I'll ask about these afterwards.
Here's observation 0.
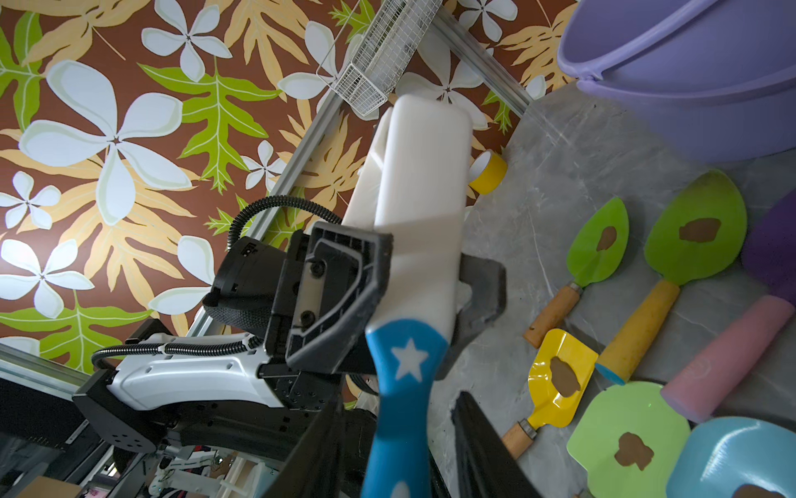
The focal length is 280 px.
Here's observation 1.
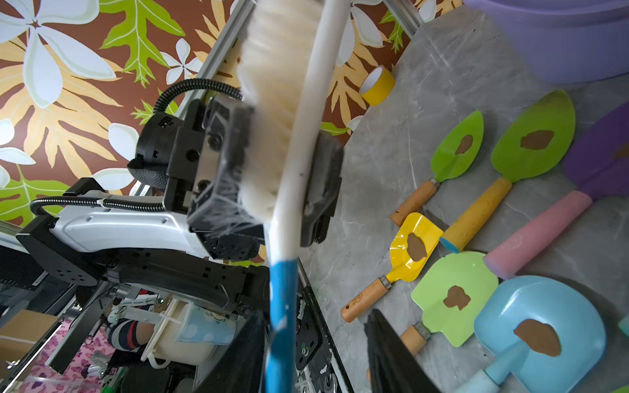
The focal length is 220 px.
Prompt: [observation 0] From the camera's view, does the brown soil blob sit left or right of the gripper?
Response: right

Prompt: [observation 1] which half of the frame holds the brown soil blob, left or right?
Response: right

